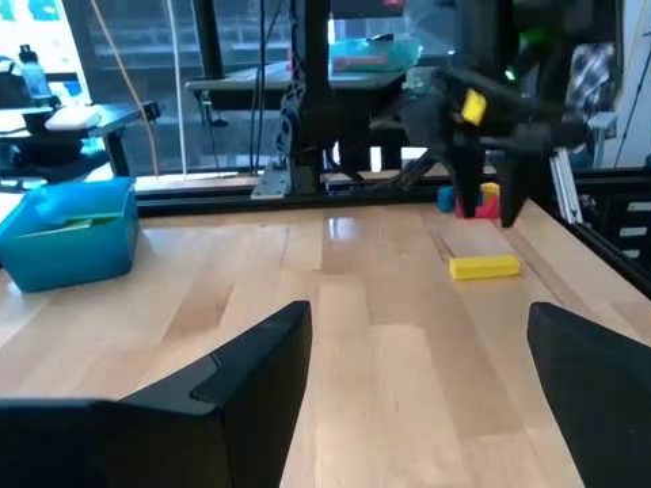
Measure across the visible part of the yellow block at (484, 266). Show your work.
Physical span: about 7.8 cm
Edge pixels: (449, 269), (519, 265)
Span in pixels = sqrt((519 - 449)^2 + (269 - 265)^2) = 70 px
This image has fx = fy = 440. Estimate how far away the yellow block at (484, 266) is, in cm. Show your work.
Distance = focal length * physical span / span in pixels = 440 * 7.8 / 70 = 49.0 cm
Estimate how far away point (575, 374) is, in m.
0.085
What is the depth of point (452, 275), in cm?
48.2
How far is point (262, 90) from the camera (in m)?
0.979
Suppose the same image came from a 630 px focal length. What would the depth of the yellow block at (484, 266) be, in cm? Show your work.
Distance = focal length * physical span / span in pixels = 630 * 7.8 / 70 = 70.2 cm
